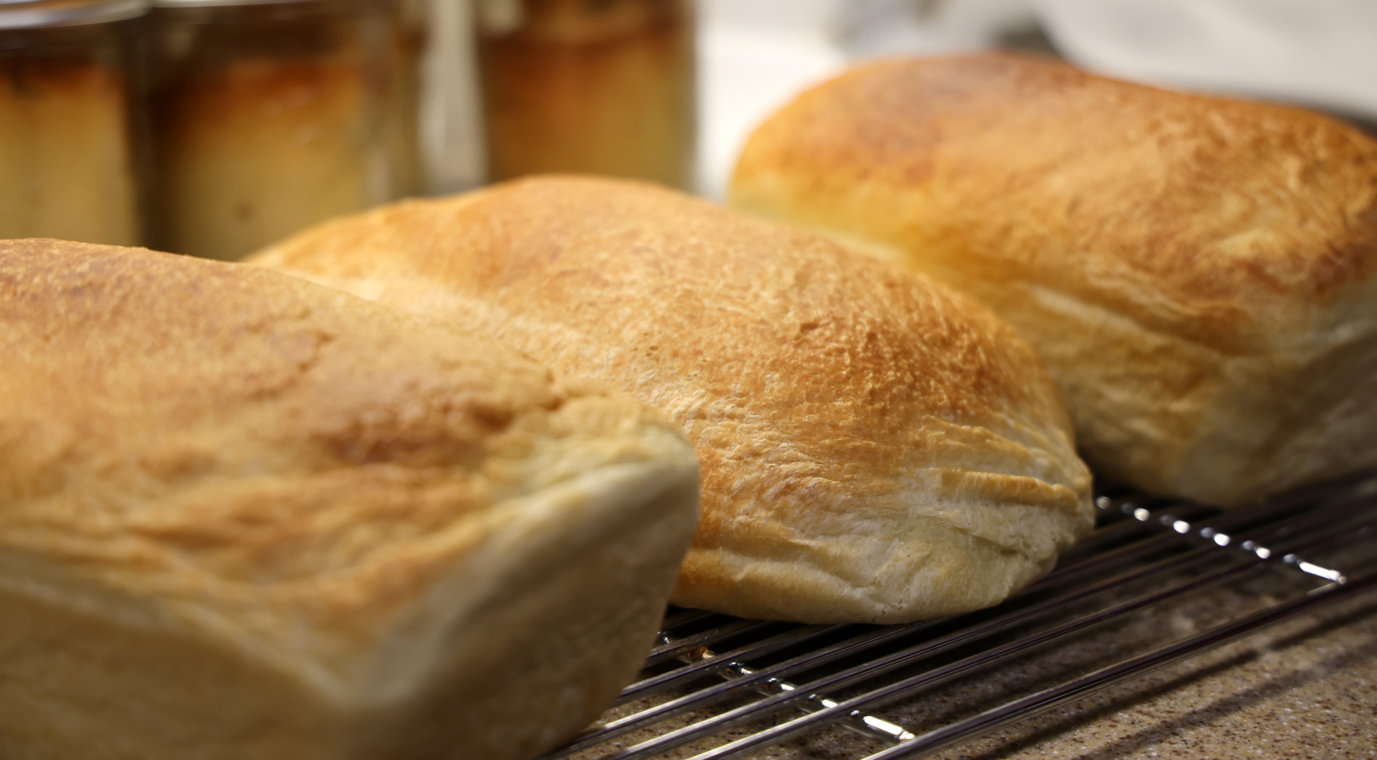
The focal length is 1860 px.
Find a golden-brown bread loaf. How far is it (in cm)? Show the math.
Position in the image: (757, 384)
Edge pixels: (303, 233), (1067, 543)
Apparent size = √((1067 - 303)² + (543 - 233)²) = 824 px
Physical size ≈ 18.0 cm
Distance from the camera = focal length × physical size / apparent size = 1860 × 18.0 / 824 = 40.6 cm
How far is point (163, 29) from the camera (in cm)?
52.8
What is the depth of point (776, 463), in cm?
38.7
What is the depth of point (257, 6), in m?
0.527
